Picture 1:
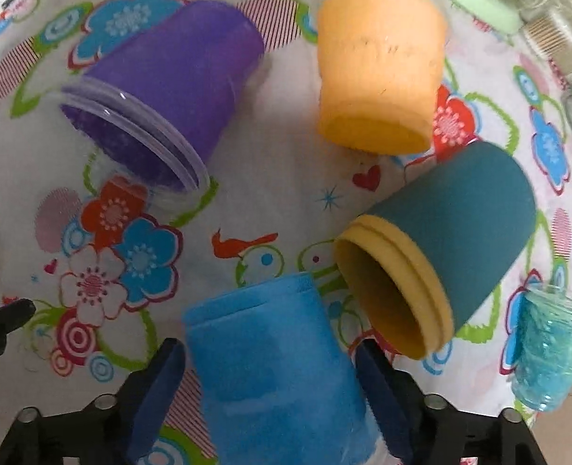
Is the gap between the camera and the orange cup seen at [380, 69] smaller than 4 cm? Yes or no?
No
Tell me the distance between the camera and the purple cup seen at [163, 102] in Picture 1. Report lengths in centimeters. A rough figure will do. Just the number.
7
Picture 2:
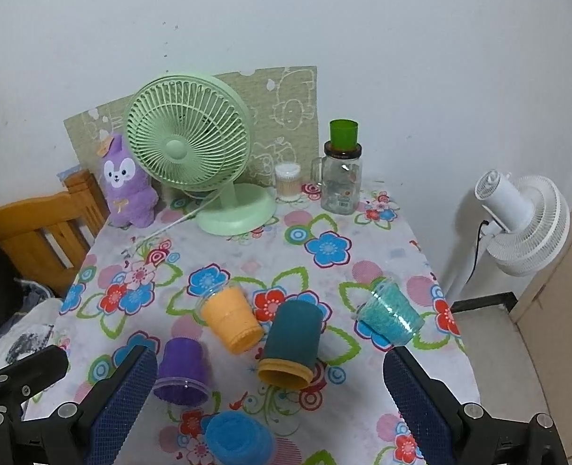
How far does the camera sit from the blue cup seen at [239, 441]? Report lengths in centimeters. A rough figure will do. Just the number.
22
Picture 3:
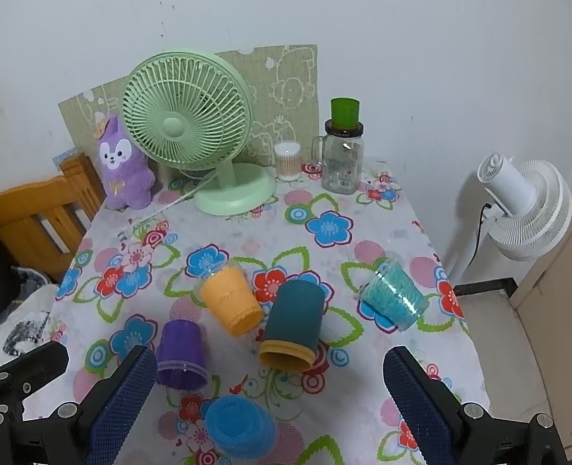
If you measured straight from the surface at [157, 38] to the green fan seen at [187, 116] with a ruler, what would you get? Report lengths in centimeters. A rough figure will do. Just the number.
28
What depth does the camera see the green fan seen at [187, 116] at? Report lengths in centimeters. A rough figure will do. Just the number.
37
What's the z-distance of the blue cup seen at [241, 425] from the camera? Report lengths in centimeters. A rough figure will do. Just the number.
22
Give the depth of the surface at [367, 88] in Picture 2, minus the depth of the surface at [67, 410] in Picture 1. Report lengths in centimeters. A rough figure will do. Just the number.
46
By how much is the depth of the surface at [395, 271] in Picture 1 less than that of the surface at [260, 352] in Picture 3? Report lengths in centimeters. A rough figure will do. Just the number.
22
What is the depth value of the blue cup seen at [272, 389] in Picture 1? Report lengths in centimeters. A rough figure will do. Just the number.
8
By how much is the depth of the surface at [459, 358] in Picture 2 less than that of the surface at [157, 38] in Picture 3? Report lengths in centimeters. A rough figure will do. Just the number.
12
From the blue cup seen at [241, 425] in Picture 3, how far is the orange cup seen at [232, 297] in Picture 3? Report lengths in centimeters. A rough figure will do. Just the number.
16
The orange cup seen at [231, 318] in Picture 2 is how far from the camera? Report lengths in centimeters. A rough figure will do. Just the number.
35
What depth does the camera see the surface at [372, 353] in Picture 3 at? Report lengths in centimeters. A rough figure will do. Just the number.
34
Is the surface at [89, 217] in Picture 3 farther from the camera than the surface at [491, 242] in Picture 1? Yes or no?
Yes
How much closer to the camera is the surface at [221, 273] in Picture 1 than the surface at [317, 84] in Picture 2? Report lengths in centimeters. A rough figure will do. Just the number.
43
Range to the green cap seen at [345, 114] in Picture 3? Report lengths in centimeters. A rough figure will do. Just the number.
48
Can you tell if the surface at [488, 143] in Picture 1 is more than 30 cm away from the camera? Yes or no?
No
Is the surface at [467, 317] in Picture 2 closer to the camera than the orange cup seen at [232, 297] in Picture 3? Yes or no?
No
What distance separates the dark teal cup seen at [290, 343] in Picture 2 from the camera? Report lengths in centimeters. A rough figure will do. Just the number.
32
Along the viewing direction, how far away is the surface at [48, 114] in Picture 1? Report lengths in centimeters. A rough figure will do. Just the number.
13
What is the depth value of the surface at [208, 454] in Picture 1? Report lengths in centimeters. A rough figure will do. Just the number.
12
